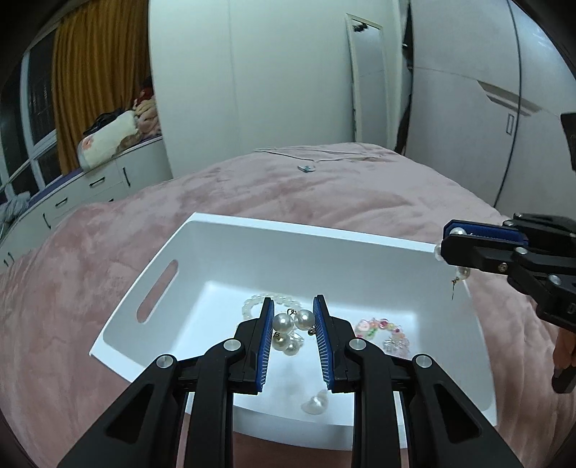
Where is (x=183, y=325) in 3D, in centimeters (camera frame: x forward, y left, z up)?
(22.8, 12.5, -9.1)

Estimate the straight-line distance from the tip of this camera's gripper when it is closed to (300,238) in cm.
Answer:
9.1

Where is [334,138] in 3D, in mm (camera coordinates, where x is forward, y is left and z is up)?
(1358, -306, 747)

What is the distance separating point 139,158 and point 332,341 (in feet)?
4.839

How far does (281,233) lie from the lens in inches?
8.30

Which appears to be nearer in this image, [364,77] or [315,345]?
[315,345]

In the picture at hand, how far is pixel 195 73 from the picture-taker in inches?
28.30

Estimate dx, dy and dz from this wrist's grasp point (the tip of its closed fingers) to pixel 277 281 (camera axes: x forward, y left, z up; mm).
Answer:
(124, 15, -4)

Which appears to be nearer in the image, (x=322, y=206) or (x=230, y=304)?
(x=230, y=304)

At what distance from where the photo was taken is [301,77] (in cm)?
99.4

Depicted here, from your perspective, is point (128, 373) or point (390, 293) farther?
point (390, 293)

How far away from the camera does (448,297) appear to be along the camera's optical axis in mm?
176

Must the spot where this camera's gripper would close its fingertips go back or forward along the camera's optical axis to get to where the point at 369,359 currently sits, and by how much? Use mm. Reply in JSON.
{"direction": "back", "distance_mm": 62}

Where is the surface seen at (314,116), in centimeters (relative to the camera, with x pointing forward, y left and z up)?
(119.4, -15.1, 81.5)

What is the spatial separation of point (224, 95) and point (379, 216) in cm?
97.7

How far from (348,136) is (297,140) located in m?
0.427

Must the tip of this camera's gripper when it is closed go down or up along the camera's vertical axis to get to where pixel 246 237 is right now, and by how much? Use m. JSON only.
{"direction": "up", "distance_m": 0.046}

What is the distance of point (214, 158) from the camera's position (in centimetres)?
103.7

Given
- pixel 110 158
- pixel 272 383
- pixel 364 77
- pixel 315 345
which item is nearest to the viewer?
pixel 272 383

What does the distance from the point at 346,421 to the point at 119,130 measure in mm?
1538

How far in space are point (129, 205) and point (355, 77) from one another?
148.7 centimetres

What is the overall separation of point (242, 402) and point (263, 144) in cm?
122.1

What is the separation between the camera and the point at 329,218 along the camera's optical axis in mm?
369

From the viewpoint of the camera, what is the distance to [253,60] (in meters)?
0.809

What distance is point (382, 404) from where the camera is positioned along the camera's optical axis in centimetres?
4.8

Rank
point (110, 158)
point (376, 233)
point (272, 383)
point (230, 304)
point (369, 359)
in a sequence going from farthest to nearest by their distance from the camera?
point (110, 158) → point (376, 233) → point (230, 304) → point (272, 383) → point (369, 359)

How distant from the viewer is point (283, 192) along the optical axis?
1.398 ft
